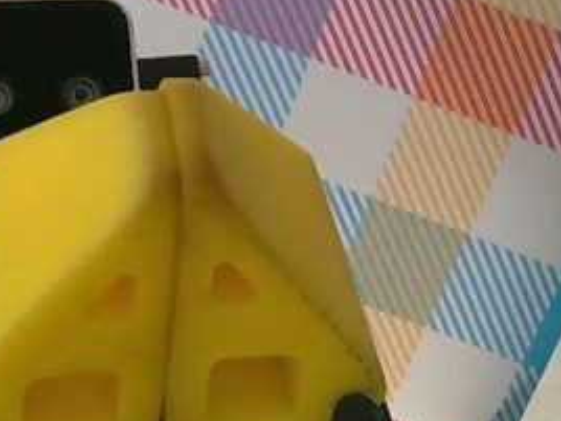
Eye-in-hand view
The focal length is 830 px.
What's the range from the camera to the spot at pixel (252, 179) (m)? 0.081 m
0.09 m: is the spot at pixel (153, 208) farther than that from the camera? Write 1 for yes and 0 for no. 0
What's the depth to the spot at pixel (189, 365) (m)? 0.083 m
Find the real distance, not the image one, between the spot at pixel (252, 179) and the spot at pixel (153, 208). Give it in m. 0.012 m
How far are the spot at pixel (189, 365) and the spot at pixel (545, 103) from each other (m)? 0.650 m
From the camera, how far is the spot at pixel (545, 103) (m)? 0.688 m
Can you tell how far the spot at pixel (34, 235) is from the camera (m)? 0.078 m
